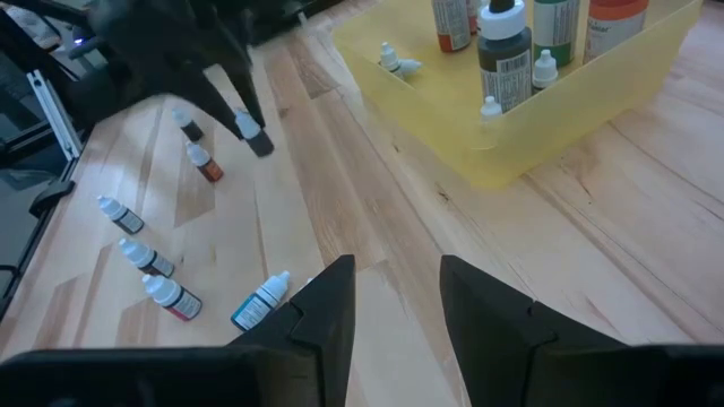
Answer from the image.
**Question:** Would you say point (23, 303) lies more than 700 millimeters from where the camera is?
[a] Yes
[b] No
**Answer:** b

**Question:** Is point (7, 209) nearer to the camera than point (534, 78), or the other way round?
[a] point (7, 209)
[b] point (534, 78)
**Answer:** b

**Question:** Say whether point (144, 120) sits closer to the lens than point (634, 121) does.
[a] Yes
[b] No
**Answer:** b

